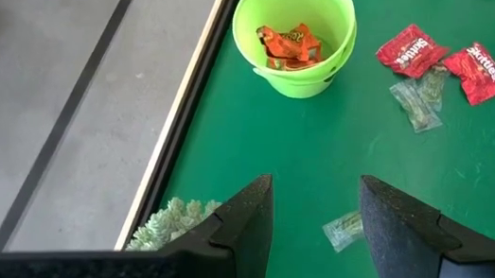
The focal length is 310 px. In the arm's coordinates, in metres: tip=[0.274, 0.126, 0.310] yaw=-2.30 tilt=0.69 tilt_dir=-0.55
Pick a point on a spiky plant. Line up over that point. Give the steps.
Spiky plant: at (173, 221)
Where the gripper would land: (333, 225)
Offset right in the picture ≈ -0.162 m
Offset up in the picture ≈ -0.001 m
Picture right, in the arm's axes = (cos(yaw), sin(yaw)) = (cos(-2.30), sin(-2.30)) = (-0.666, -0.746)
Picture up, in the arm's axes = (-sin(yaw), cos(yaw)) = (0.746, -0.666)
Move = offset right · picture right + offset up · picture up = -0.162 · (-0.666, -0.746) + (-0.001) · (0.746, -0.666) = (0.107, 0.122) m
Target = tip + move = (0.274, 0.126) + (0.107, 0.122) = (0.381, 0.248) m
Distance to move = √(0.107² + 0.122²) = 0.162 m
Lined up to begin with (within 0.02 m)? 0.162 ≥ 0.02, so no
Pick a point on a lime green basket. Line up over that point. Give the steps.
Lime green basket: at (258, 8)
Where the gripper would land: (333, 225)
Offset right in the picture ≈ -0.084 m
Offset up in the picture ≈ 0.274 m
Picture right, in the arm's axes = (cos(yaw), sin(yaw)) = (cos(-2.30), sin(-2.30)) = (-0.666, -0.746)
Picture up, in the arm's axes = (-sin(yaw), cos(yaw)) = (0.746, -0.666)
Move = offset right · picture right + offset up · picture up = -0.084 · (-0.666, -0.746) + 0.274 · (0.746, -0.666) = (0.260, -0.120) m
Target = tip + move = (0.274, 0.126) + (0.260, -0.120) = (0.534, 0.006) m
Distance to move = √(0.260² + (-0.120)²) = 0.286 m
Lined up to begin with (within 0.02 m)? 0.286 ≥ 0.02, so no
